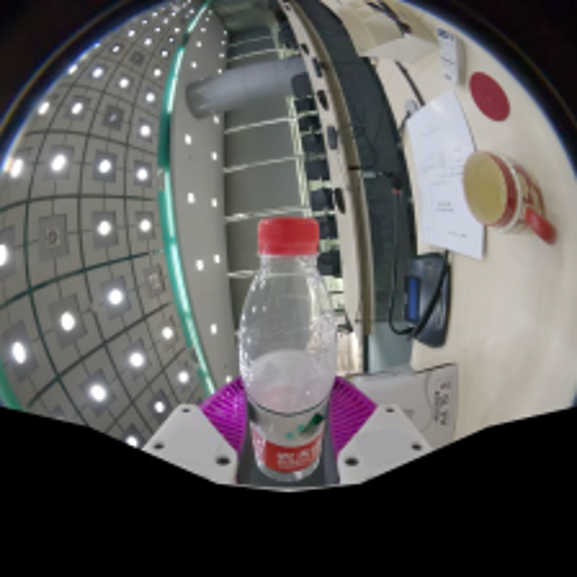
How far back from the lens is pixel [207, 155] in metres?
=> 4.06 m
Distance from camera to pixel [240, 186] minus distance to pixel [197, 227]: what is it in metres?
=> 1.30 m
From where this photo was taken, how far away is pixel [410, 284] in metres?
=> 0.47 m
Are the camera and pixel [441, 349] separated by more than 0.3 m? True or false?
=> True
Depth to pixel [186, 204], please. Report lengths in metres.
=> 3.38 m
Pixel [251, 186] is how far from the camera in metres?
=> 5.04 m
